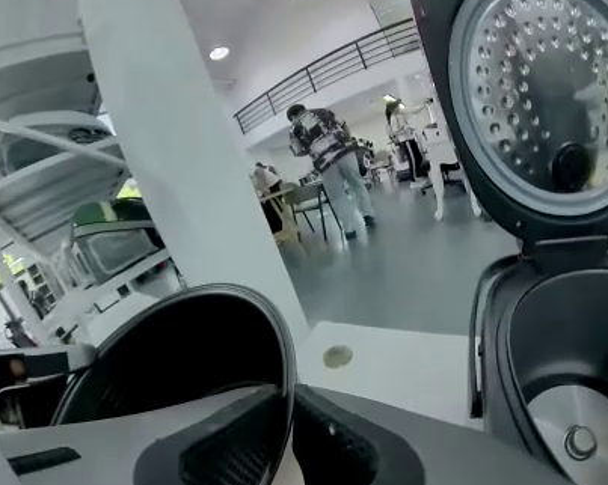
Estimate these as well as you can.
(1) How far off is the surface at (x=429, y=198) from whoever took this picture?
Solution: 295 centimeters
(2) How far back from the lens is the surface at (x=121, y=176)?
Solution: 91 centimeters
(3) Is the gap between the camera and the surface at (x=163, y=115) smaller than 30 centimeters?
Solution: No
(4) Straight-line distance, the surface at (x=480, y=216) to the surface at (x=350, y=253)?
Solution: 131 centimeters
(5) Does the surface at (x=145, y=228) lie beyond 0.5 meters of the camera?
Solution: Yes
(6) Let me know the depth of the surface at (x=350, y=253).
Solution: 222 centimeters
